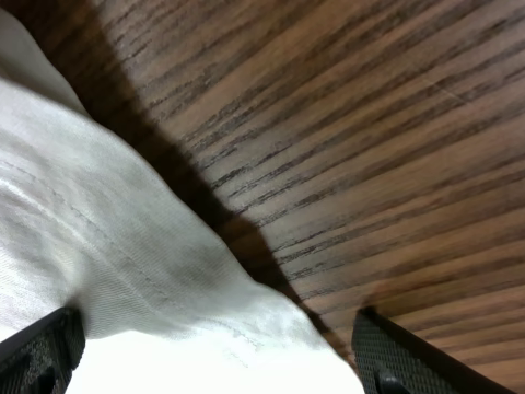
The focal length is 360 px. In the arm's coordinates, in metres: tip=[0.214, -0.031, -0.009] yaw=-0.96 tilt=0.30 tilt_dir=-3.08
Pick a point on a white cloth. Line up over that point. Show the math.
White cloth: pixel (31, 222)
Going straight down, the gripper lands at: (218, 326)
Offset right in the picture ≈ -0.040 m
Offset up in the picture ≈ 0.035 m
Picture right, in the arm's axes = (cos(yaw), sin(yaw)) = (cos(-0.96), sin(-0.96)) = (0.574, -0.819)
Picture up, in the arm's axes = (-sin(yaw), cos(yaw)) = (0.819, 0.574)
Move = offset right × picture right + offset up × picture up = -0.040 × (0.574, -0.819) + 0.035 × (0.819, 0.574) = (0.006, 0.053) m
Goal = tip + move = (0.214, -0.031) + (0.006, 0.053) = (0.220, 0.022) m
Distance to move = √(0.006² + 0.053²) = 0.053 m
Lined up already (within 0.02 m)? 0.053 ≥ 0.02, so no
